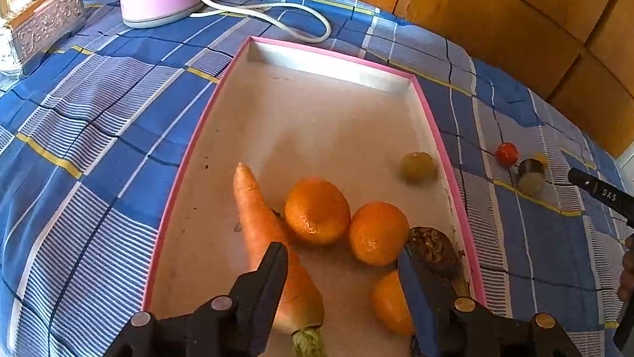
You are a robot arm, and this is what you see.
Question: How far into the scene is the dull yellow-green round fruit at x=418, y=167, counting from the camera? Answer in cm. Digits only.
Answer: 22.1

Question: Give your best guess for how wide the dull yellow-green round fruit at x=418, y=167 is. Answer in cm. Digits only.
Answer: 3.4

